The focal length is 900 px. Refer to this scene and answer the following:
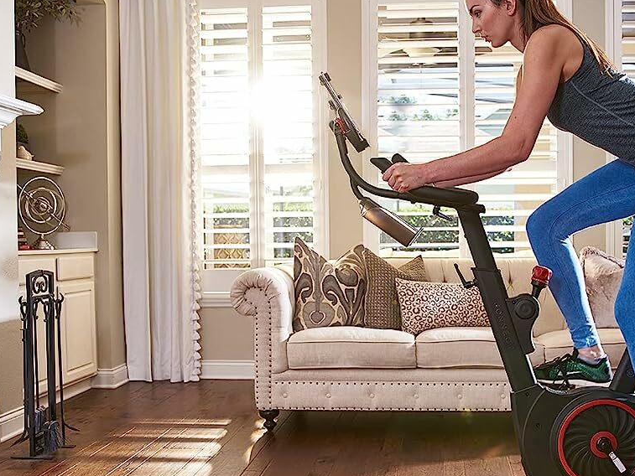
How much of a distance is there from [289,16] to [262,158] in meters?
0.91

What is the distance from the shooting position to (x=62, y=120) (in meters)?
5.66

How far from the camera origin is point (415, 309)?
14.4 ft

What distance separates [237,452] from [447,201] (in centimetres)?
185

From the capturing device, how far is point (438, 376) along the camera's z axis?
13.1 ft

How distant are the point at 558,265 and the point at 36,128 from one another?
4.04 m

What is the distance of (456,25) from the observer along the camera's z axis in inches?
219

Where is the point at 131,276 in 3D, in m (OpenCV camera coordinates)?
(-1.16, 0.24, 5.73)

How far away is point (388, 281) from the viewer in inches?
180

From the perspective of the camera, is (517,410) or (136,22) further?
(136,22)

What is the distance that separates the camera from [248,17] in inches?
227

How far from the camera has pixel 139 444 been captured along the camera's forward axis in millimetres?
3949

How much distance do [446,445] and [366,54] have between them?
2732 millimetres

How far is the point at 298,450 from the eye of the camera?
3786 millimetres

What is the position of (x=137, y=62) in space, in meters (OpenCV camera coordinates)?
(-1.12, -1.09, 5.75)

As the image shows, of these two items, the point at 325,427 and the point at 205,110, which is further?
the point at 205,110

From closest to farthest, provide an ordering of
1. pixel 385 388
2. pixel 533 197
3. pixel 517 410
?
pixel 517 410, pixel 385 388, pixel 533 197

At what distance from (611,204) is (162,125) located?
12.3 ft

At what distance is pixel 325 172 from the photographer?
5.67 metres

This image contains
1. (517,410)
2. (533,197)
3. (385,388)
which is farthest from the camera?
(533,197)

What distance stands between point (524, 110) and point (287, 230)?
11.6 feet

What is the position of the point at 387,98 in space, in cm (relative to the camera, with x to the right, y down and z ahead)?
(44, -87, 563)

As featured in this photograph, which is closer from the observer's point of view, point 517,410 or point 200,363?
point 517,410
